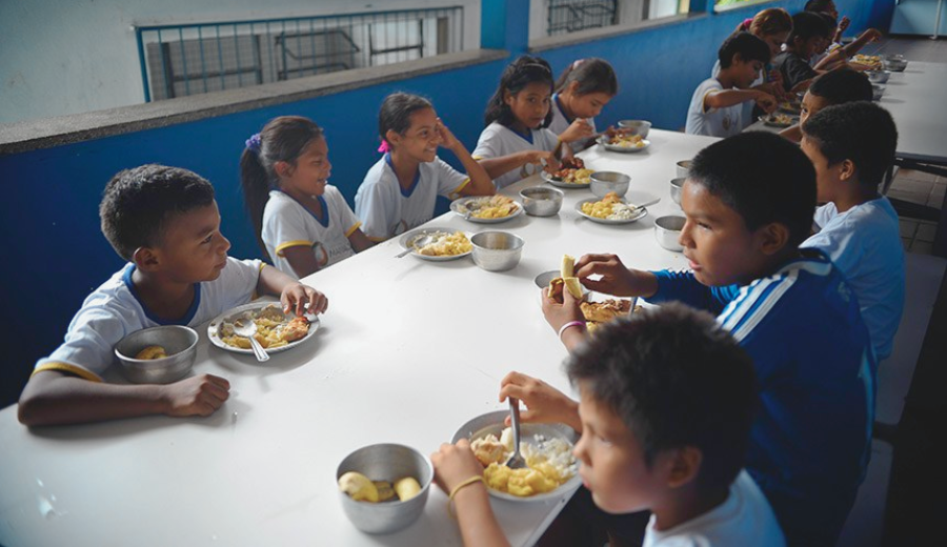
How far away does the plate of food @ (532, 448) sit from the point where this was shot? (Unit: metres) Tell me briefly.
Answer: Estimated at 1.29 metres.
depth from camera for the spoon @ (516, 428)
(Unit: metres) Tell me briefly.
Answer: It's 1.28 metres away.
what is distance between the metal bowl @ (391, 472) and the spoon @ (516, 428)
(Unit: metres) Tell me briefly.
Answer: That's roughly 0.19 metres.
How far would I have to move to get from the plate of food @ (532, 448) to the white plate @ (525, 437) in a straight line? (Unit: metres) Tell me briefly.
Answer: About 0.03 metres.
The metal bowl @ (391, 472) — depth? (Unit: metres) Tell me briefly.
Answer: It's 1.21 metres away.
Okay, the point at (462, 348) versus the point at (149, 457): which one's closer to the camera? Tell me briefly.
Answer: It looks like the point at (149, 457) is nearer.
